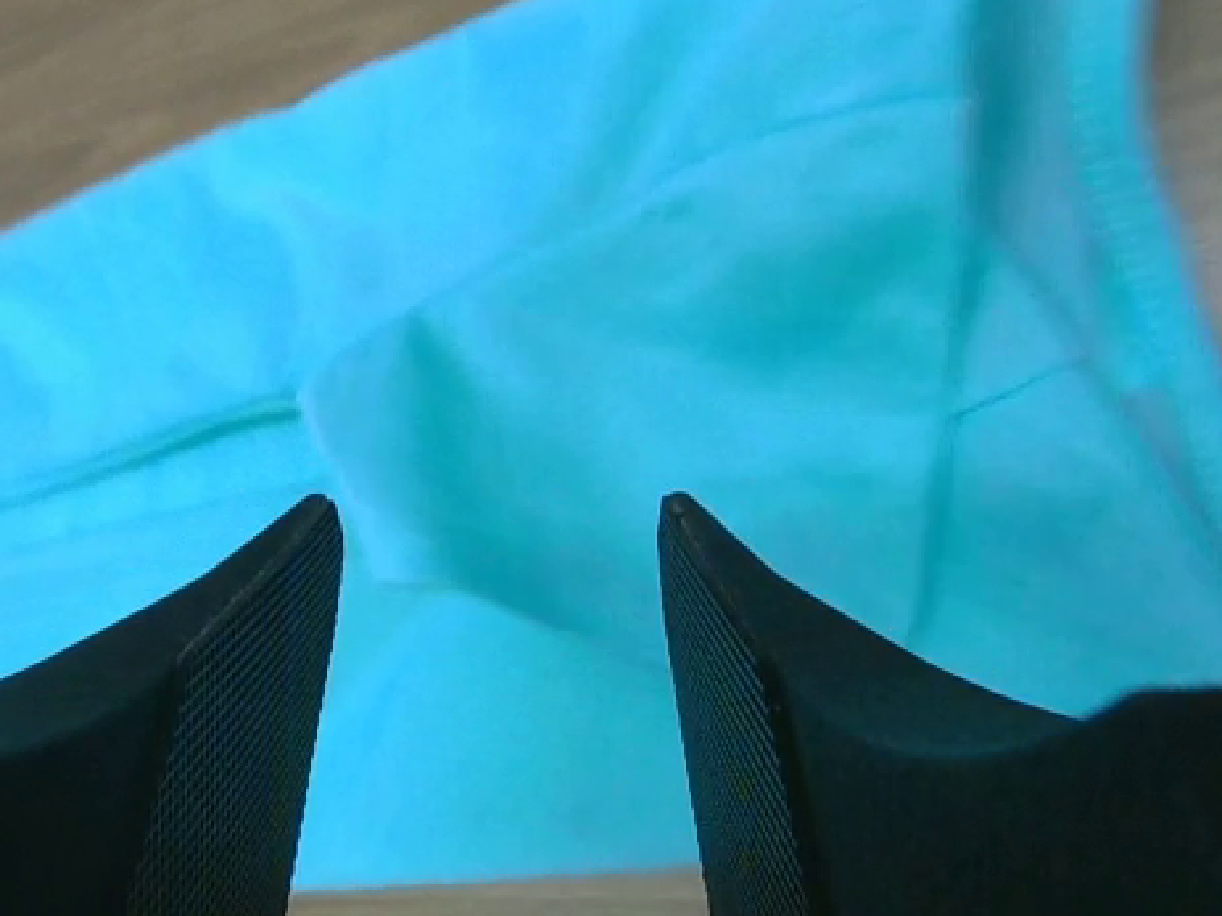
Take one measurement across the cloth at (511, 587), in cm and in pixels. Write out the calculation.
Actual size ≈ 23.1 cm
Endpoints: (368, 67), (590, 869)
Size in the image = sqrt((590 - 368)^2 + (869 - 67)^2) = 832 px
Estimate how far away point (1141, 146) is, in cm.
21.8
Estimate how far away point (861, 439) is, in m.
0.234
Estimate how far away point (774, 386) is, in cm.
24.3
